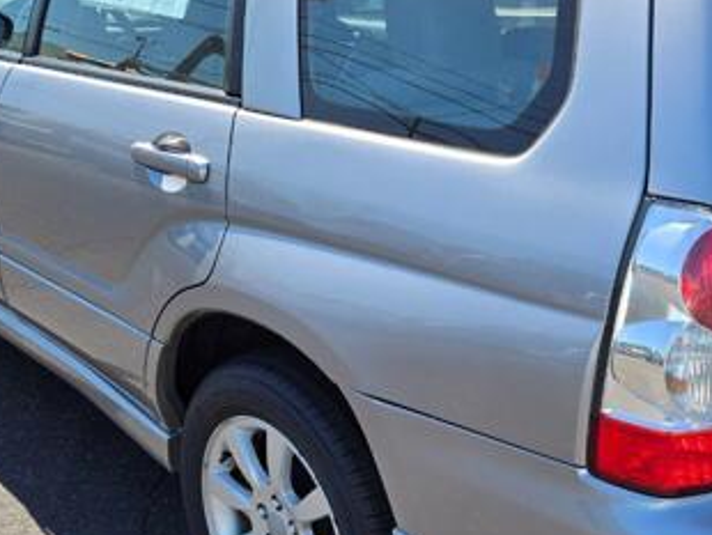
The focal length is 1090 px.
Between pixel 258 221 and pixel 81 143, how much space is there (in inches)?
28.0

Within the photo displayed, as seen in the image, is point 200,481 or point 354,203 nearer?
point 354,203

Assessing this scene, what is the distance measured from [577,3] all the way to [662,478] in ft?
2.48

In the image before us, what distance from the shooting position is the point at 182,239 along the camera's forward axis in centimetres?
237

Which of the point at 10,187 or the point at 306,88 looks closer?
the point at 306,88

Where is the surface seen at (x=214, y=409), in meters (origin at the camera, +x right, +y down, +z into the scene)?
(-0.30, 0.31, 2.39)

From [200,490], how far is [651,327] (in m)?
1.33

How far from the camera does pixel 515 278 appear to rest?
1690 mm

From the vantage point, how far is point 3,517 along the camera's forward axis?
10.2ft

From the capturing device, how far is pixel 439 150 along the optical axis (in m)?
1.86

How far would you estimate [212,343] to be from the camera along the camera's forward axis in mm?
2583

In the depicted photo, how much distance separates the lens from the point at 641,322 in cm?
156

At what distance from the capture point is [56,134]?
277 cm

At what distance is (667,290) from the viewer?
5.07 feet

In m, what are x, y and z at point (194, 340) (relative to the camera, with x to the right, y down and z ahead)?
(-0.37, 0.17, 2.58)

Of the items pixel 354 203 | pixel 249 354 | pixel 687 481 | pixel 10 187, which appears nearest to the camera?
pixel 687 481

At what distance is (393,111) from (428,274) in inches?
13.3

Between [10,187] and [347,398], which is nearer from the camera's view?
[347,398]

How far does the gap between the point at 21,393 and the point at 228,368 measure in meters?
1.77

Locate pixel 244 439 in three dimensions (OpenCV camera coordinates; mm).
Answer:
(-237, 371, 2381)

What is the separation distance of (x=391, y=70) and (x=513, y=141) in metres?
0.37

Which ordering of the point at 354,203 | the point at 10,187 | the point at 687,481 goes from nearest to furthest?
the point at 687,481, the point at 354,203, the point at 10,187

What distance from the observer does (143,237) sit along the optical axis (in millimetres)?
2498
